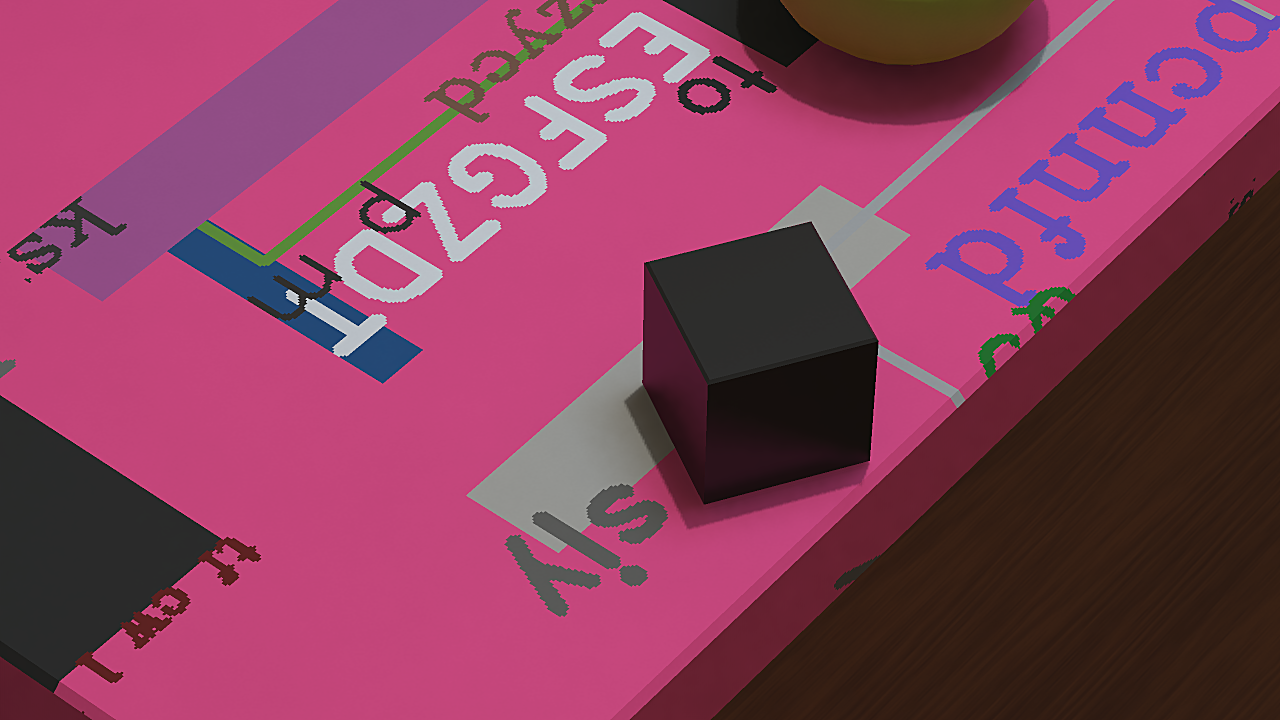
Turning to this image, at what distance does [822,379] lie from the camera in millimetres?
884

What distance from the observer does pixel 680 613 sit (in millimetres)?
878

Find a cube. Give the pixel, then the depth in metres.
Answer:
[758, 362], 0.876 metres

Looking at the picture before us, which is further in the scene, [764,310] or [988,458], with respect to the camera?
[988,458]

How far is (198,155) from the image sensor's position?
973 mm

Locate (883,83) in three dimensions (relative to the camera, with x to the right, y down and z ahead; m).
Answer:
(0.057, -0.065, 0.993)

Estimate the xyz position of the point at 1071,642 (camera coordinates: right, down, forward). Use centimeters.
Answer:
(17.1, 11.2, 168.5)

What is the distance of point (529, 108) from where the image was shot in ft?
3.233

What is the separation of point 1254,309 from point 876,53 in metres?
0.868

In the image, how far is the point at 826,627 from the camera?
1689mm

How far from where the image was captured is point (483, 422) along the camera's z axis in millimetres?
916

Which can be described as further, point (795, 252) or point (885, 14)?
point (885, 14)

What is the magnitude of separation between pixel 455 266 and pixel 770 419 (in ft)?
0.322

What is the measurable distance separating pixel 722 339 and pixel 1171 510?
2.886 feet

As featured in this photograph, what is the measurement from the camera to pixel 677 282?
892 millimetres

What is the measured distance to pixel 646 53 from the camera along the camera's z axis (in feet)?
3.278

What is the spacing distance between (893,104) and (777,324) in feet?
0.394

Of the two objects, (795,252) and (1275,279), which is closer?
(795,252)
